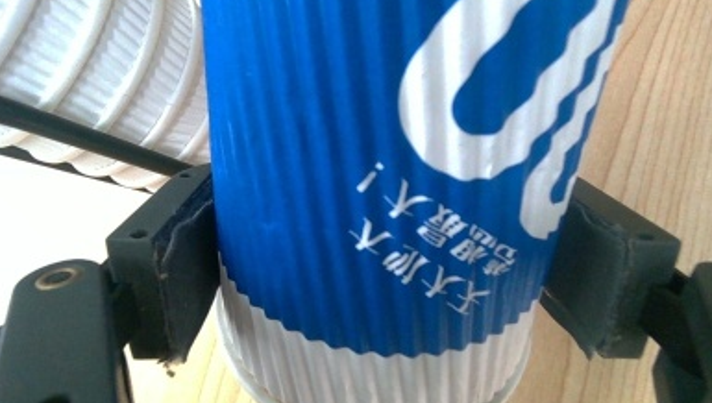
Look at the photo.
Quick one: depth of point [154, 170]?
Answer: 134 millimeters.
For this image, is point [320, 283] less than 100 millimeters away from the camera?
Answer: Yes.
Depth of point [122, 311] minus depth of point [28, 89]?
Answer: -38 millimeters.
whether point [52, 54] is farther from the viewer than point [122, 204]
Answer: No.
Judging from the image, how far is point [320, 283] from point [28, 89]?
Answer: 98 millimeters.
